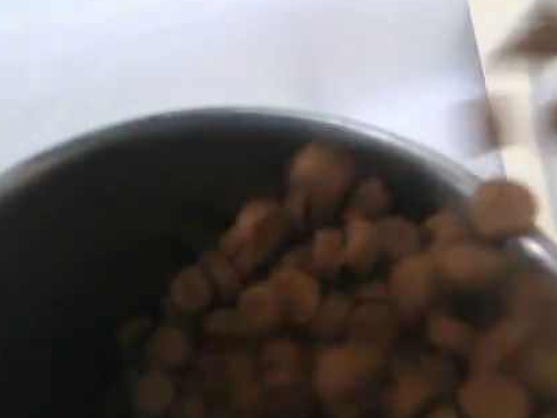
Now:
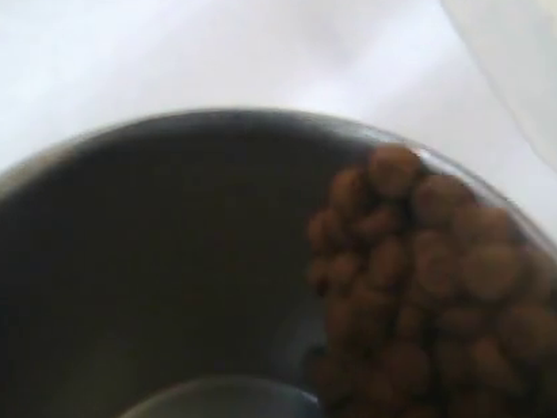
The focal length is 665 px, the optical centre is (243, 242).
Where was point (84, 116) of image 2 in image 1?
[55, 72]
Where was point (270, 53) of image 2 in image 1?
[257, 90]
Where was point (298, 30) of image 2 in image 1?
[290, 80]
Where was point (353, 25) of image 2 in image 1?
[339, 96]
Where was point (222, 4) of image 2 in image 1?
[230, 26]
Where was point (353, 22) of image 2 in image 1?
[340, 94]
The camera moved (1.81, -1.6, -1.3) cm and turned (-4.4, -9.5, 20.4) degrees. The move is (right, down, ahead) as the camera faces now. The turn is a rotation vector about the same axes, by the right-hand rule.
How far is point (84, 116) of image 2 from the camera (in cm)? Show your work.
In image 1: (55, 72)
Lens distortion: small
Without the rotation = (55, 72) rotated by (4.4, 9.5, -20.4) degrees = (111, 81)
Parallax in y = 81 - 116 = -35 px
Pixels from centre = 81 - 242 = -161 px
Depth = (focal length × move down - pixels from centre × move ahead) / parallax = (665 × (-1.6) - (-161) × (-1.3)) / (-35) = (-1064 - 209.3) / (-35) = -1273.3 / (-35) = 36.4 cm
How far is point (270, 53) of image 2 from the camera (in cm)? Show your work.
In image 1: (257, 90)
Lens distortion: small
Without the rotation = (257, 90) rotated by (4.4, 9.5, -20.4) degrees = (302, 19)
Parallax in y = 19 - 53 = -34 px
Pixels from centre = 19 - 242 = -223 px
Depth = (focal length × move down - pixels from centre × move ahead) / parallax = (665 × (-1.6) - (-223) × (-1.3)) / (-34) = (-1064 - 289.9) / (-34) = -1353.9 / (-34) = 39.8 cm
